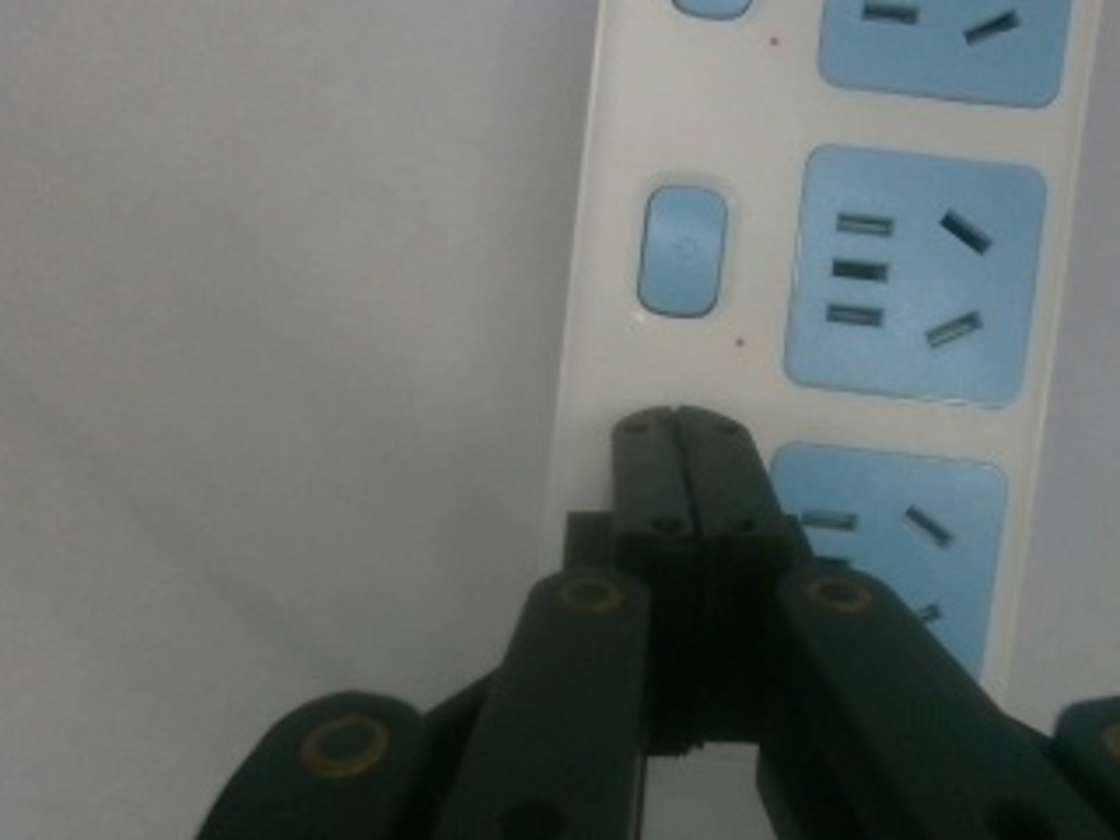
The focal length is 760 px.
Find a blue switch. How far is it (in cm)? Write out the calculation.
Pixel: (684, 250)
Edge pixels: (675, 317), (689, 188)
Size in pixels = √((689 − 675)² + (317 − 188)²) = 130 px
Physical size ≈ 1.8 cm
Distance from the camera = focal length × physical size / size in pixels = 760 × 1.8 / 130 = 10.5 cm
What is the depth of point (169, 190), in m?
0.14
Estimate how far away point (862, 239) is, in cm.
10.7
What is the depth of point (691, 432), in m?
0.10
